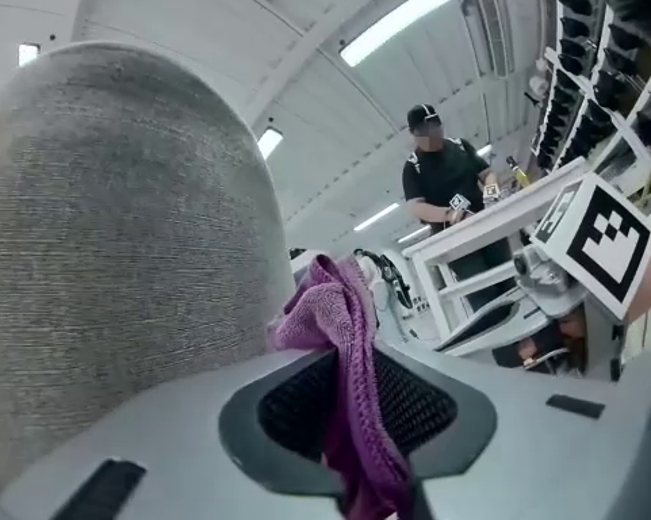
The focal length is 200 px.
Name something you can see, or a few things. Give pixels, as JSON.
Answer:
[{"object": "cloth", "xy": [348, 352]}]

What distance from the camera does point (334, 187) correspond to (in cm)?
346.1

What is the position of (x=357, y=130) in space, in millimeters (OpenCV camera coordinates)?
(409, -1755, 2426)

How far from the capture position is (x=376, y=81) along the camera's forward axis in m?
1.792

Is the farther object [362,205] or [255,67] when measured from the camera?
[362,205]

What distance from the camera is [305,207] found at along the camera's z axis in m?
3.799

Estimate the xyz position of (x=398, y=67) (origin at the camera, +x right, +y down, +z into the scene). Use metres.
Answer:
(0.767, -2.175, 1.629)

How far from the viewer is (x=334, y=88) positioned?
1.809 metres

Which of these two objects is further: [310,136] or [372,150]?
[372,150]

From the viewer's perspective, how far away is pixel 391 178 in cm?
355.9

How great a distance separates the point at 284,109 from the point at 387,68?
49.55 inches

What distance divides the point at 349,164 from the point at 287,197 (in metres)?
1.190

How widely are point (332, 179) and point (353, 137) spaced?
855 millimetres

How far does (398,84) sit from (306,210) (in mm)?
2637

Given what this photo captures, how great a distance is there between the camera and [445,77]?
5.759 ft

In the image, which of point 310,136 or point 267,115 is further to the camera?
point 310,136

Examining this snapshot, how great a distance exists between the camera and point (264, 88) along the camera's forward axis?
1658 mm

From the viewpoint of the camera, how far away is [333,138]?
248.9 centimetres
